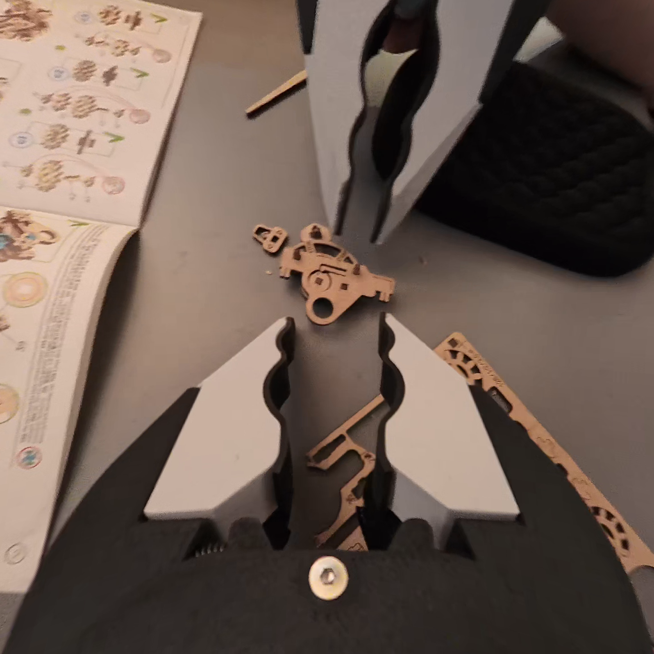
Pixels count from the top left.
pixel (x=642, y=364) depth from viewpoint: 178 mm.
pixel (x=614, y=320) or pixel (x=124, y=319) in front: Pixel (x=124, y=319).
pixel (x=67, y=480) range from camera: 129 mm.
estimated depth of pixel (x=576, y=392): 168 mm.
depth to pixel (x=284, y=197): 185 mm.
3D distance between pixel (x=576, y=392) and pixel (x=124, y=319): 227 mm.
